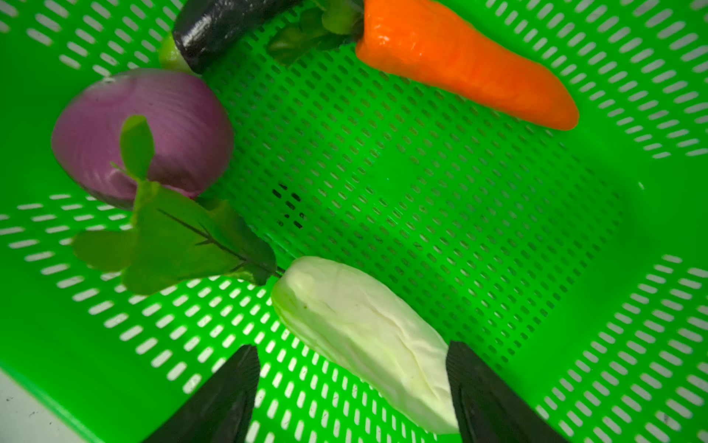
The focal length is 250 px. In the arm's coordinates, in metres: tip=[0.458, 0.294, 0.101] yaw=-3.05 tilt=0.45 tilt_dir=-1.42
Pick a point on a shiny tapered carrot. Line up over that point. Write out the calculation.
Shiny tapered carrot: pixel (459, 61)
Where the gripper would land: (348, 313)
Error right in the picture ≈ 0.064 m
Error up in the picture ≈ 0.133 m
Picture right, in the arm's axes = (cos(yaw), sin(yaw)) = (cos(-3.05), sin(-3.05)) = (-0.996, -0.091)
Picture up, in the arm's axes = (-sin(yaw), cos(yaw)) = (0.091, -0.996)
Move = error right · picture right + error up · picture up = 0.064 · (-0.996, -0.091) + 0.133 · (0.091, -0.996) = (-0.052, -0.138) m
New position = tip + move = (0.458, 0.294) + (-0.052, -0.138) = (0.406, 0.156) m
Length of the move = √((-0.052)² + (-0.138)²) = 0.147 m
Lined up before the move (within 0.02 m)? 0.147 ≥ 0.02, so no
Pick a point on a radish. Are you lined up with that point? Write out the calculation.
Radish: pixel (364, 337)
Where the gripper would land: (348, 313)
Error right in the picture ≈ 0.008 m
Error up in the picture ≈ -0.012 m
Picture right, in the arm's axes = (cos(yaw), sin(yaw)) = (cos(-3.05), sin(-3.05)) = (-0.996, -0.091)
Picture up, in the arm's axes = (-sin(yaw), cos(yaw)) = (0.091, -0.996)
Move = error right · picture right + error up · picture up = 0.008 · (-0.996, -0.091) + (-0.012) · (0.091, -0.996) = (-0.009, 0.011) m
New position = tip + move = (0.458, 0.294) + (-0.009, 0.011) = (0.449, 0.305) m
Length of the move = √((-0.009)² + 0.011²) = 0.014 m
Lined up (within 0.02 m)? 0.014 < 0.02, so yes
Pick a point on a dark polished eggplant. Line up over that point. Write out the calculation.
Dark polished eggplant: pixel (218, 27)
Where the gripper would land: (348, 313)
Error right in the picture ≈ -0.076 m
Error up in the picture ≈ 0.151 m
Picture right, in the arm's axes = (cos(yaw), sin(yaw)) = (cos(-3.05), sin(-3.05)) = (-0.996, -0.091)
Picture up, in the arm's axes = (-sin(yaw), cos(yaw)) = (0.091, -0.996)
Move = error right · picture right + error up · picture up = -0.076 · (-0.996, -0.091) + 0.151 · (0.091, -0.996) = (0.089, -0.143) m
New position = tip + move = (0.458, 0.294) + (0.089, -0.143) = (0.547, 0.151) m
Length of the move = √(0.089² + (-0.143)²) = 0.168 m
Lined up before the move (within 0.02 m)? 0.168 ≥ 0.02, so no
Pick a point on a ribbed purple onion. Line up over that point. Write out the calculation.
Ribbed purple onion: pixel (160, 126)
Where the gripper would land: (348, 313)
Error right in the picture ≈ -0.091 m
Error up in the picture ≈ 0.090 m
Picture right, in the arm's axes = (cos(yaw), sin(yaw)) = (cos(-3.05), sin(-3.05)) = (-0.996, -0.091)
Picture up, in the arm's axes = (-sin(yaw), cos(yaw)) = (0.091, -0.996)
Move = error right · picture right + error up · picture up = -0.091 · (-0.996, -0.091) + 0.090 · (0.091, -0.996) = (0.099, -0.081) m
New position = tip + move = (0.458, 0.294) + (0.099, -0.081) = (0.557, 0.213) m
Length of the move = √(0.099² + (-0.081)²) = 0.128 m
Lined up before the move (within 0.02 m)? 0.128 ≥ 0.02, so no
